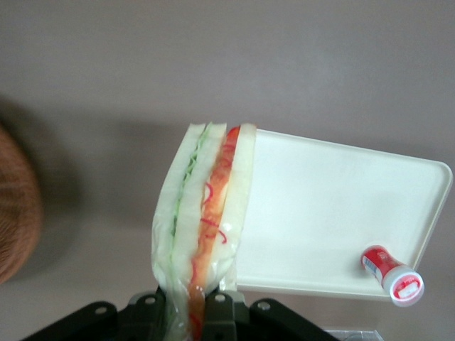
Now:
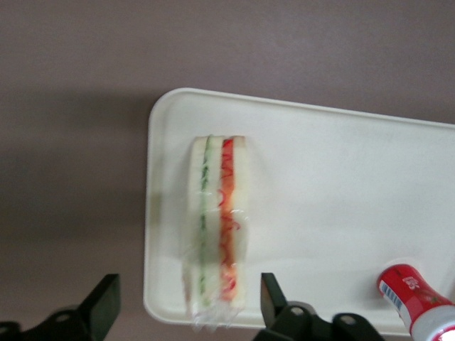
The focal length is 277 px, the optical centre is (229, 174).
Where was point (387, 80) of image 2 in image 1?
[369, 128]
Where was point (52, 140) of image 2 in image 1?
[160, 156]
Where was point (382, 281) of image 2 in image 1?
[364, 256]
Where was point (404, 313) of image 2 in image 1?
[378, 273]
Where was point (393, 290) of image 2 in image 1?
[371, 261]
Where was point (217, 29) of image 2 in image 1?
[271, 94]
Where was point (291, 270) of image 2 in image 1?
[305, 248]
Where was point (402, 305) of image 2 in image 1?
[376, 268]
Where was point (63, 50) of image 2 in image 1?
[177, 101]
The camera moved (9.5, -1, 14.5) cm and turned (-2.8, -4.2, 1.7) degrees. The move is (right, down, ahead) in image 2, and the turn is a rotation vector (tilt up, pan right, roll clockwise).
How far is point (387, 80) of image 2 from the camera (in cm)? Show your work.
Match in image 1: (369, 128)
Lens distortion: small
Without the rotation = (369, 128) rotated by (2.8, 4.2, -1.7) degrees = (395, 107)
Shift in y = 107 − 80 = 27 px
Pixels from centre = 107 − 174 = -67 px
Depth = (focal length × move down − pixels from centre × move ahead) ÷ shift = (277 × (-1) − (-67) × 14.5) ÷ 27 = (-277 − (-971.5)) ÷ 27 = 694.5 ÷ 27 = 25.7 cm
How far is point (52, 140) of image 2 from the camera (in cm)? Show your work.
Match in image 1: (160, 156)
Lens distortion: small
Without the rotation = (160, 156) rotated by (2.8, 4.2, -1.7) degrees = (180, 144)
Shift in x = 180 − 52 = 128 px
Pixels from centre = 180 − 229 = -49 px
Depth = (focal length × move right − pixels from centre × move ahead) ÷ shift = (277 × 9.5 − (-49) × 14.5) ÷ 128 = (2631.5 − (-710.5)) ÷ 128 = 3342 ÷ 128 = 26.1 cm
